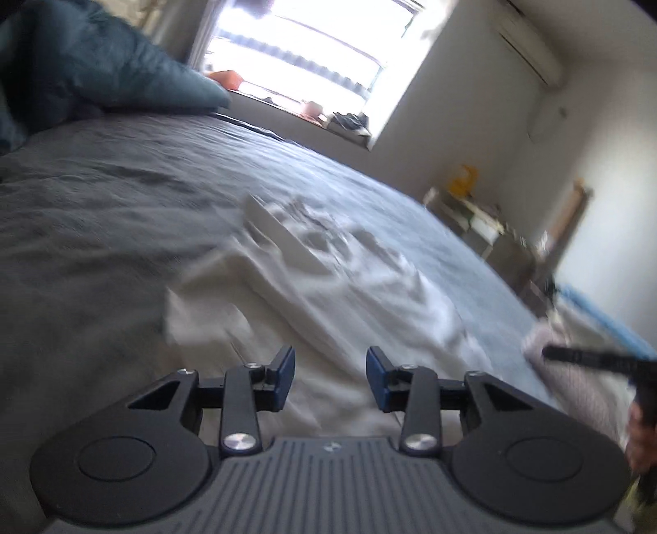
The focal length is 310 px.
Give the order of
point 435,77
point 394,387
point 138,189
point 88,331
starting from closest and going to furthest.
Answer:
point 394,387 → point 88,331 → point 138,189 → point 435,77

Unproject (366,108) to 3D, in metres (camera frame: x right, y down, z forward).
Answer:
(0.338, -1.626, 2.557)

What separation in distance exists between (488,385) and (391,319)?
298 millimetres

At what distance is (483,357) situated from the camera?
1.284 feet

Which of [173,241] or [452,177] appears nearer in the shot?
[173,241]

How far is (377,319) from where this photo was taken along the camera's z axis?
0.36 m

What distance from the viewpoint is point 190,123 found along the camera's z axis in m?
0.87

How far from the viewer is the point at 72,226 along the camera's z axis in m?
0.24

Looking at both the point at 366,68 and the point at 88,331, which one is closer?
the point at 88,331

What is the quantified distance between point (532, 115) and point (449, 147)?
3.325ft

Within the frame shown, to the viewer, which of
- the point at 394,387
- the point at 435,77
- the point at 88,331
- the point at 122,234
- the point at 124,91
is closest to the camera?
the point at 394,387

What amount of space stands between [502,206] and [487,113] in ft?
2.66

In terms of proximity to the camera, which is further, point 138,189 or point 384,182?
point 384,182

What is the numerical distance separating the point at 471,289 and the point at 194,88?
3.837ft

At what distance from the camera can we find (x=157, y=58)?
66.4 cm

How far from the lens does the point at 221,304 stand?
0.859 feet

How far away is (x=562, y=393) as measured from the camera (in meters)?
0.41

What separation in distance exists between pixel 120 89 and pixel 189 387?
2.888 feet

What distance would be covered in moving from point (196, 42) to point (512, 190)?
2650mm

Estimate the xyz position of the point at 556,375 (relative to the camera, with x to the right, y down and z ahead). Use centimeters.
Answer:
(41.2, 17.2, 42.9)

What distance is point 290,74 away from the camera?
2.38 metres

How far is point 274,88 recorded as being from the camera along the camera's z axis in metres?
2.43

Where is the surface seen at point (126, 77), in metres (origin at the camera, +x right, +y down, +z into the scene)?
(-0.542, -0.541, 0.538)
